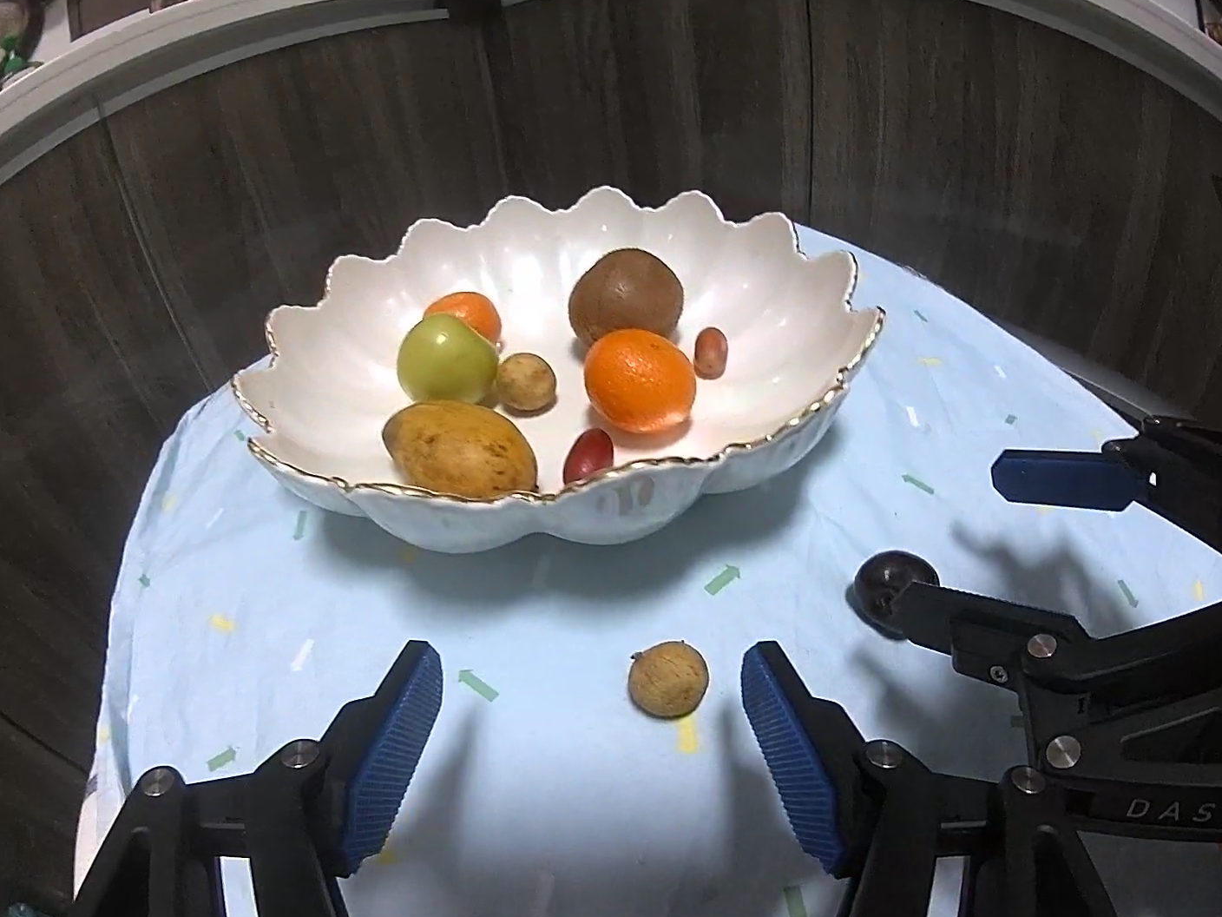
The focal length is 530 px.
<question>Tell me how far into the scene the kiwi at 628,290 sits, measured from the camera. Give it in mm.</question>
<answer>236 mm</answer>
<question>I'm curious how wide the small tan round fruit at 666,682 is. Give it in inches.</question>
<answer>0.9 in</answer>
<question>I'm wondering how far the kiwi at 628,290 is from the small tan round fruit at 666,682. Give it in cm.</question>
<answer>17.8 cm</answer>
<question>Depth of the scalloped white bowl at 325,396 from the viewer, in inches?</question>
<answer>9.2 in</answer>
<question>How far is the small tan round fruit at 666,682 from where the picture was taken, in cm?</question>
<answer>13.9 cm</answer>
